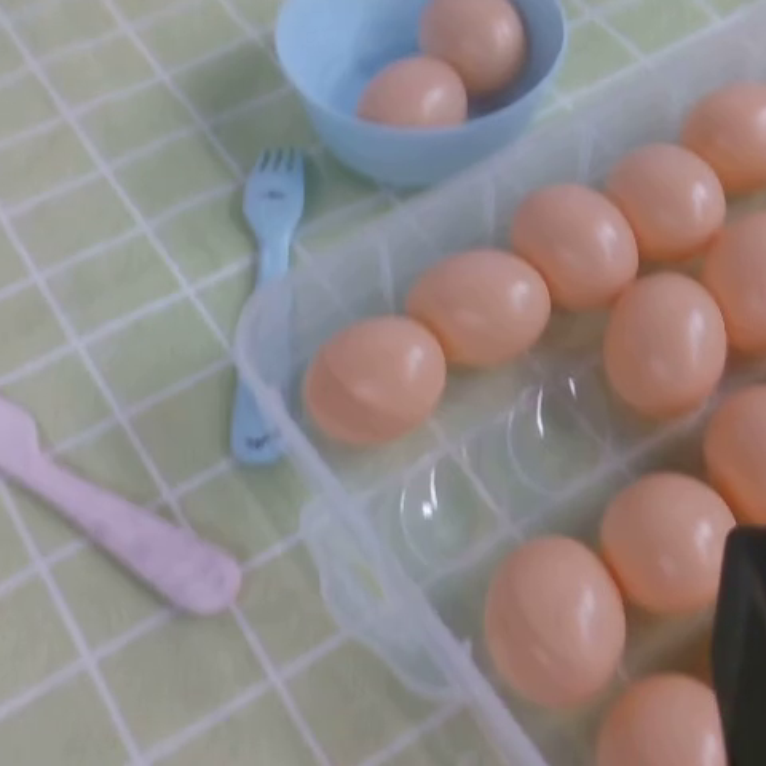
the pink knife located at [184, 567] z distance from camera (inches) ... 13
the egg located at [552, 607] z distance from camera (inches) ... 11
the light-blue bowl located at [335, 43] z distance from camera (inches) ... 18
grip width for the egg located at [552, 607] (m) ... 0.04
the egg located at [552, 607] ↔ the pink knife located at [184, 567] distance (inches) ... 5
